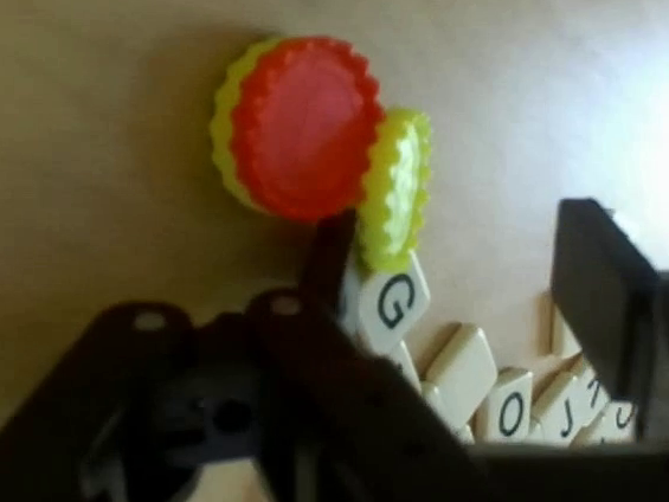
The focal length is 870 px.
Determine the length of the yellow disc located at [396, 188].
=> 3 cm
What distance is the orange-red disc located at [309, 129] from the camera at?
=> 14 cm
Camera distance of the yellow disc located at [396, 188]?
=> 15 cm
